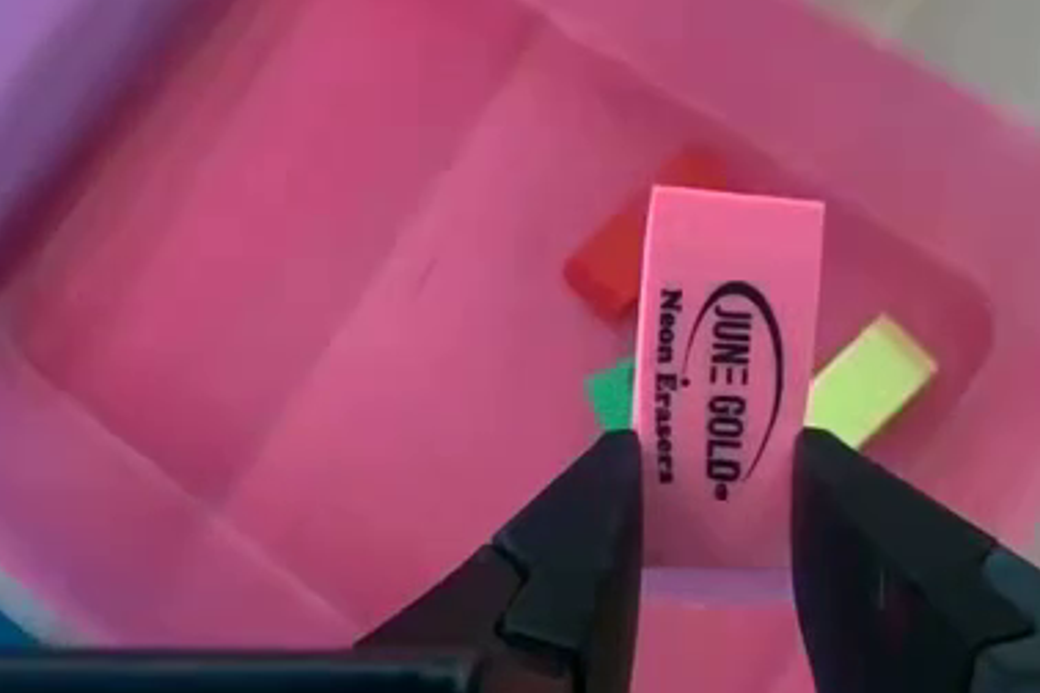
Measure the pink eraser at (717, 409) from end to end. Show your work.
True span ≈ 4.3 cm
Opposite edges: (702, 567), (739, 197)
Span in pixels = √((739 − 702)² + (567 − 197)²) = 372 px
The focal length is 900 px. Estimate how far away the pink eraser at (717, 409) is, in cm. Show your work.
Distance = focal length × true span ÷ span in pixels = 900 × 4.3 ÷ 372 = 10.4 cm
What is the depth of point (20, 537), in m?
0.184
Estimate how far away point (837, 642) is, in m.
0.086
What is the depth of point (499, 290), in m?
0.245
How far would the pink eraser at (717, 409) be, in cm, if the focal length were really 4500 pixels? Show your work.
Distance = focal length × true span ÷ span in pixels = 4500 × 4.3 ÷ 372 = 52.0 cm
